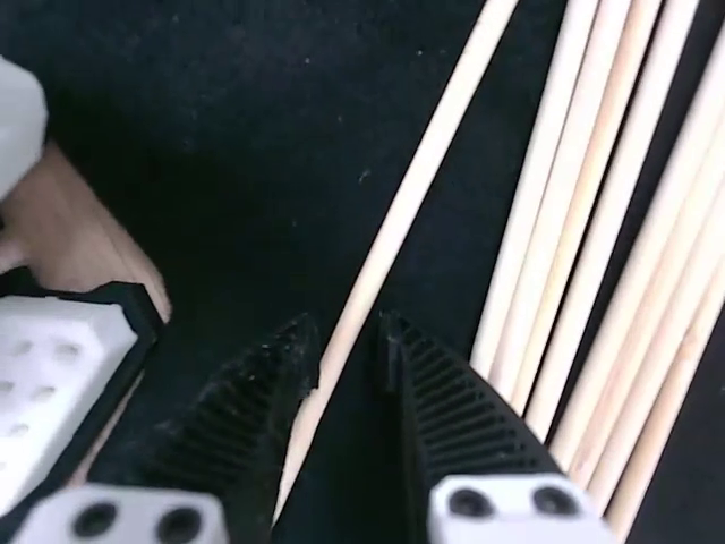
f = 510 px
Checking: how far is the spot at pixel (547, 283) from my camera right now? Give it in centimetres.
11.8 cm
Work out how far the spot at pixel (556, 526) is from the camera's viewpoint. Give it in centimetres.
7.2 cm
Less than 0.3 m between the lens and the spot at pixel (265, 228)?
yes
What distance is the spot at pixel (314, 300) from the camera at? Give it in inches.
4.9 in
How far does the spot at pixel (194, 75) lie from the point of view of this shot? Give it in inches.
4.6 in
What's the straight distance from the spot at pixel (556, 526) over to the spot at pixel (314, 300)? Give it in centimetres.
7.0 cm
